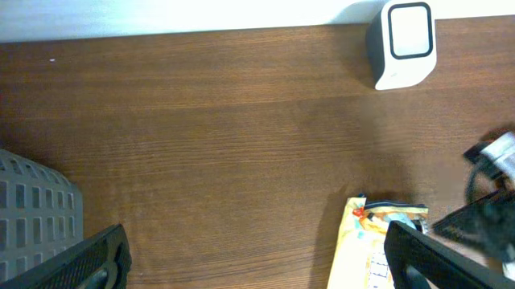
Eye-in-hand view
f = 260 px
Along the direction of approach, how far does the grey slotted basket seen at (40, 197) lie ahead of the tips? 173 millimetres
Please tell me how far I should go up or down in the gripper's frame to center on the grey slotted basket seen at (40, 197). down 116 millimetres
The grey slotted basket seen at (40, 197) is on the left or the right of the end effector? left
